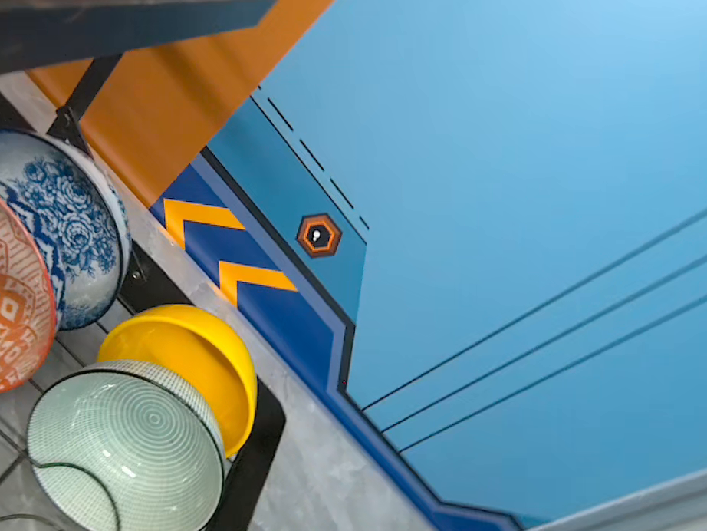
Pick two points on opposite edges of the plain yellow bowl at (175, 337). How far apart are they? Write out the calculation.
Real size: about 9.9 cm
Edges: (130, 318), (255, 410)
Size in pixels = sqrt((255 - 130)^2 + (410 - 318)^2) = 155 px
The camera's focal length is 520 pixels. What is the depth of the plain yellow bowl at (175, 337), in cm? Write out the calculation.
Distance from the camera = focal length * real size / size in pixels = 520 * 9.9 / 155 = 33.2 cm
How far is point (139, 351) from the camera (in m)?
0.335
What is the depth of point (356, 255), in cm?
52.4
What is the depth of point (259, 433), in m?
0.415
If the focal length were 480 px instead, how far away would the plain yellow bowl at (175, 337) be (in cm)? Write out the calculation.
Distance from the camera = focal length * real size / size in pixels = 480 * 9.9 / 155 = 30.7 cm
